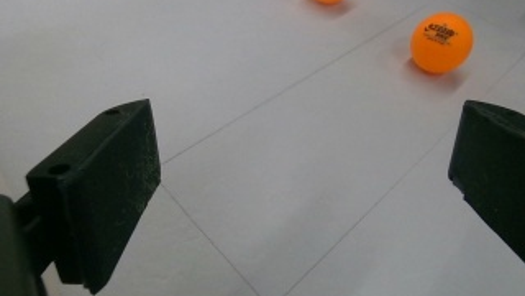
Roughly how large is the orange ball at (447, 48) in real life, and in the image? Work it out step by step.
True size ≈ 3.8 cm
Opposite edges: (421, 23), (462, 63)
Size in pixels = sqrt((462 - 421)^2 + (63 - 23)^2) = 57 px
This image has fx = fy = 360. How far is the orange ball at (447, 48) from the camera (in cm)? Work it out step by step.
Depth = focal length * true size / size in pixels = 360 * 3.8 / 57 = 24.0 cm
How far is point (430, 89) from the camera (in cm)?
24.5
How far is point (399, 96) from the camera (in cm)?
23.8
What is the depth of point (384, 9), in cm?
31.3
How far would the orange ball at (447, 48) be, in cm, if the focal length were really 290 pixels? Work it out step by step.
Depth = focal length * true size / size in pixels = 290 * 3.8 / 57 = 19.3 cm
